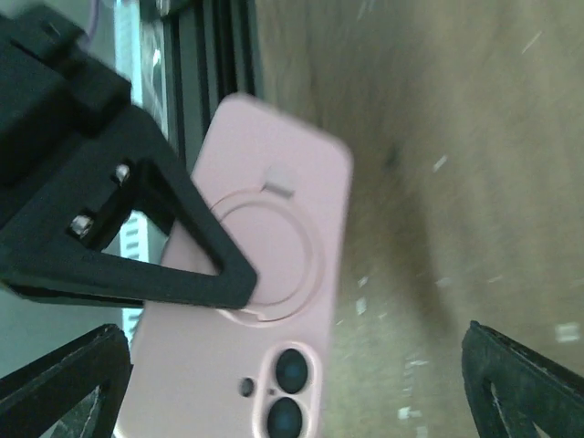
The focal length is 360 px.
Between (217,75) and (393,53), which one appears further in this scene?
(217,75)

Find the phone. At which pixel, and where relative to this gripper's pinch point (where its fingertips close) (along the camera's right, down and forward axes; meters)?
[289,397], offset (-0.002, 0.029, 0.031)

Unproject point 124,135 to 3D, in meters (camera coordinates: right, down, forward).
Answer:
(-0.048, -0.024, 0.103)

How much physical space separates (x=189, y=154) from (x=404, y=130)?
176 mm

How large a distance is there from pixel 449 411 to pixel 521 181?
0.129 m

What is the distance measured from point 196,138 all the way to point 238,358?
0.216 metres

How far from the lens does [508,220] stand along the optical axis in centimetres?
18.6

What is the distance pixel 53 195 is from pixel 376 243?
0.572ft

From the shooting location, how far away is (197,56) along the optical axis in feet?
1.000

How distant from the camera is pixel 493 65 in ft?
0.640

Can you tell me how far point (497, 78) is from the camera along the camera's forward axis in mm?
193

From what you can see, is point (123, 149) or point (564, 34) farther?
point (564, 34)

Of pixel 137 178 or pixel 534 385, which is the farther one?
pixel 137 178

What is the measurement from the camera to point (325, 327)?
13.9 cm

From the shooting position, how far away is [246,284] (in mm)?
119

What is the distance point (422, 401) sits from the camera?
199 mm

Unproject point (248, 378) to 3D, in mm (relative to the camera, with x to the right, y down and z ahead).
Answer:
(-15, 56, 125)

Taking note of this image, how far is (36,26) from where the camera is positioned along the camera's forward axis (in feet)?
0.294
